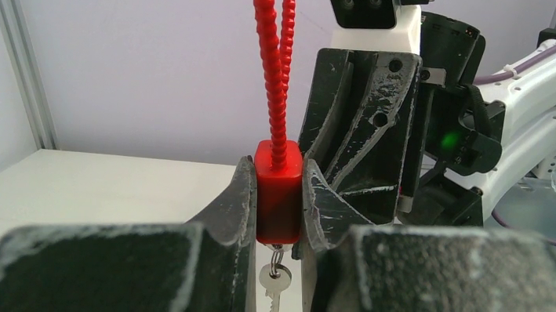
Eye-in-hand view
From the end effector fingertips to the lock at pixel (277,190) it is 32 millimeters.
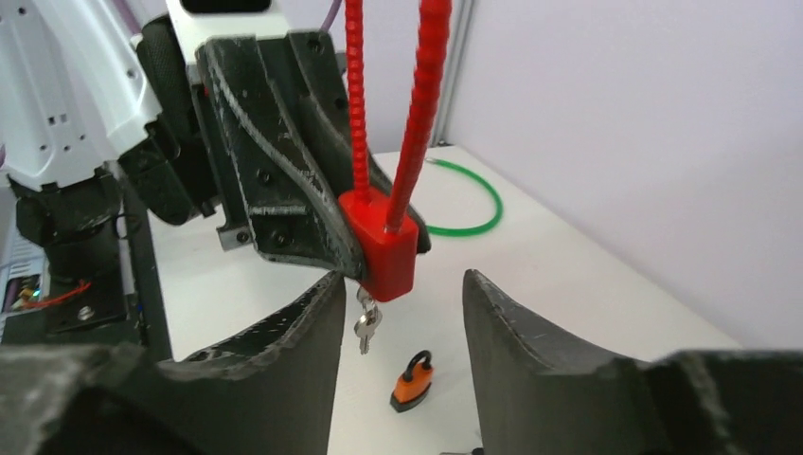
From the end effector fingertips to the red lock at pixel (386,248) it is 19 millimeters.
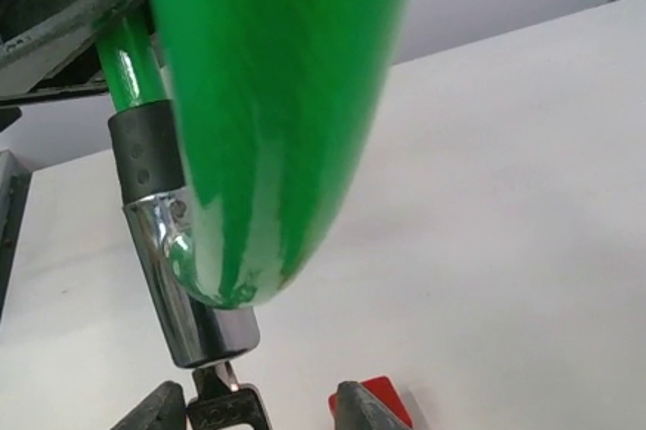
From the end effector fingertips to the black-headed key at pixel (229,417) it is 10 millimeters.
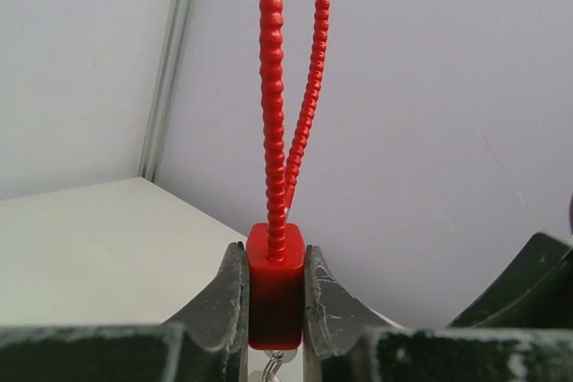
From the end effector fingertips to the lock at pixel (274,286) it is 32 millimeters.
